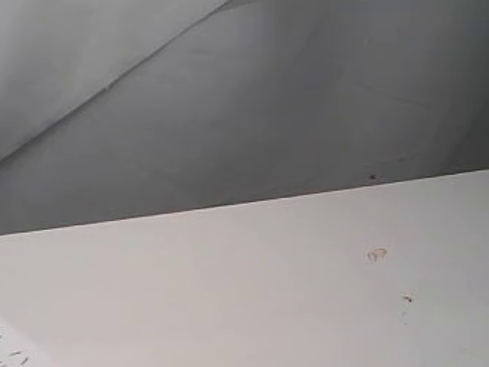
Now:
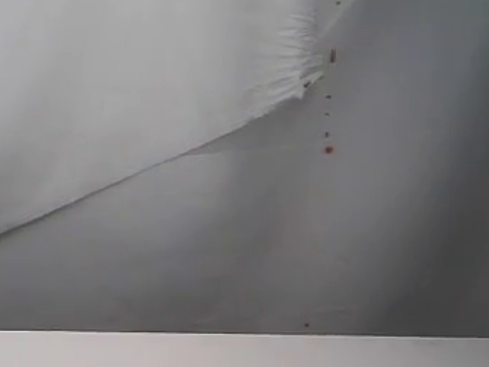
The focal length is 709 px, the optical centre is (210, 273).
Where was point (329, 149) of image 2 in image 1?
out of view
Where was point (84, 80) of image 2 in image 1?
out of view
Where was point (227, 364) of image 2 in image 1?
[291, 227]
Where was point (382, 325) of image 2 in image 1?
[452, 163]
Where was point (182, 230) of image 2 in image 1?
[226, 96]
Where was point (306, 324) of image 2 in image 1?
[370, 175]
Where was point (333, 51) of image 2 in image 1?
out of view
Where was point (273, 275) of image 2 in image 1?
[328, 128]
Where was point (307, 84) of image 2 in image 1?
out of view
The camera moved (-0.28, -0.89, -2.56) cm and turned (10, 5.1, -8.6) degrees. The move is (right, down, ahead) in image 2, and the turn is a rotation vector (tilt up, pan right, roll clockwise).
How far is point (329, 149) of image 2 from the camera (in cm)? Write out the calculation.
Same point in image 1: out of view, so can't triangulate
Depth by eye ≈ 98.0 cm
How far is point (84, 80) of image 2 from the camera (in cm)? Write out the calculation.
Same point in image 1: out of view, so can't triangulate
Depth by eye ≈ 94.5 cm
